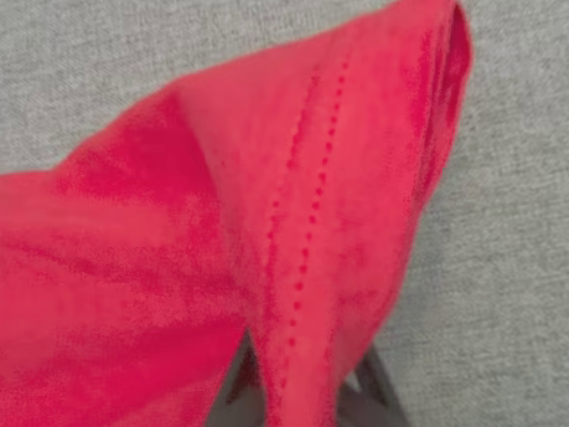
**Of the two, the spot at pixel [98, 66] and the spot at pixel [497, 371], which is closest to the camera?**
Going with the spot at pixel [497, 371].

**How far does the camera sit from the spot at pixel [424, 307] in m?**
The spot at pixel [424, 307] sits about 0.128 m away.

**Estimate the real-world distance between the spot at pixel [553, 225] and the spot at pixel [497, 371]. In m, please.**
0.033 m or so.

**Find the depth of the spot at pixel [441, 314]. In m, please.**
The depth is 0.127 m.

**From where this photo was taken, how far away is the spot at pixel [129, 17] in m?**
Roughly 0.160 m from the viewpoint.

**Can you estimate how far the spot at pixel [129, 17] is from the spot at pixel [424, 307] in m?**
Roughly 0.104 m in a straight line.

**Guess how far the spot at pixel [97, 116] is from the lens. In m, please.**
0.155 m, roughly.

